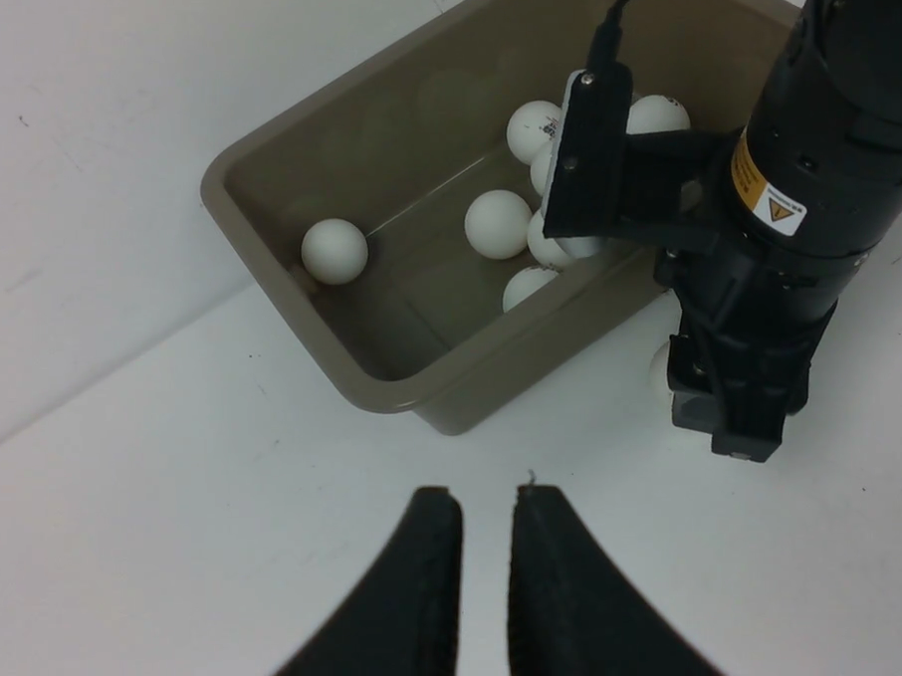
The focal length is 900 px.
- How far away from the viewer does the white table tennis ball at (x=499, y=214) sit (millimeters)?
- 503 millimeters.
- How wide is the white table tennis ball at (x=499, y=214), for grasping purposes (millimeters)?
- 36 millimeters.
